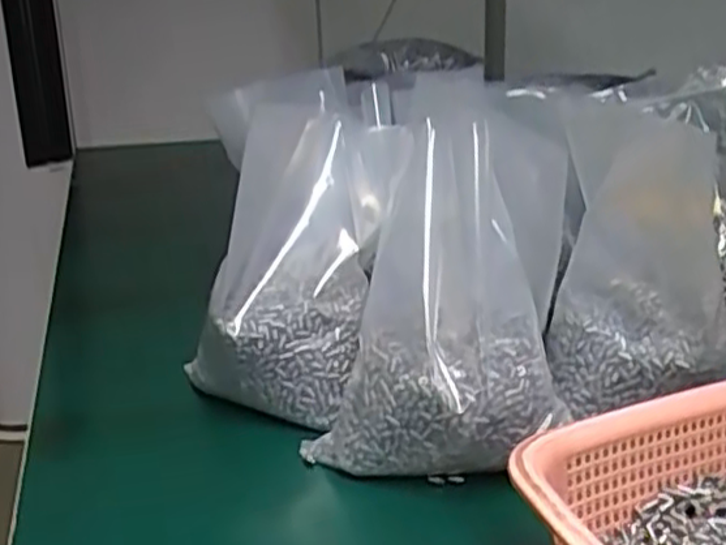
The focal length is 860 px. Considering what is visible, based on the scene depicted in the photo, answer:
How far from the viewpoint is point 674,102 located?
63.6 cm

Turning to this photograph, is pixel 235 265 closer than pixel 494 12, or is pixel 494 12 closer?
pixel 235 265

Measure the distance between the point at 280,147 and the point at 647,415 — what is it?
27.2 cm

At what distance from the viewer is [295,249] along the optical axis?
57.3 centimetres

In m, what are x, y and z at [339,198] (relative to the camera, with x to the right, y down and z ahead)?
(-0.016, -0.051, 0.595)

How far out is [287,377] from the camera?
0.56 metres

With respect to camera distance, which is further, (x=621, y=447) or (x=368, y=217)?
(x=368, y=217)

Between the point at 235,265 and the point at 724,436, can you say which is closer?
the point at 724,436

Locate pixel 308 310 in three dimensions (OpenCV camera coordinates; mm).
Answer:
(-36, 25, 566)

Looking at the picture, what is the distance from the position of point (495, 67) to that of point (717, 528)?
4.076 feet

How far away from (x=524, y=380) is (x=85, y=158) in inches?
59.14

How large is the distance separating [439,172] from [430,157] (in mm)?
11

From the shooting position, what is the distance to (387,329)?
1.725 feet

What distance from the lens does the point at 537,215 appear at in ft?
1.72

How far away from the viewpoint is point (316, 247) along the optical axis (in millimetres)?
588

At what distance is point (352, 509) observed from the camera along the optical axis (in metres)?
0.53

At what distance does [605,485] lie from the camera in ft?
1.42

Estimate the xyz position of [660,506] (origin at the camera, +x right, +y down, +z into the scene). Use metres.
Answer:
(0.153, 0.121, 0.438)

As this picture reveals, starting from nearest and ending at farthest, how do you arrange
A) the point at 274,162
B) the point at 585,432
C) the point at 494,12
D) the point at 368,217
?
1. the point at 585,432
2. the point at 274,162
3. the point at 368,217
4. the point at 494,12

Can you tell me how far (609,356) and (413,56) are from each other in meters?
0.73

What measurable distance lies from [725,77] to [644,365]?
236 mm

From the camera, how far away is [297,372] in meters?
0.56

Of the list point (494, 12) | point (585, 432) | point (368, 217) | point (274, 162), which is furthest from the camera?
point (494, 12)
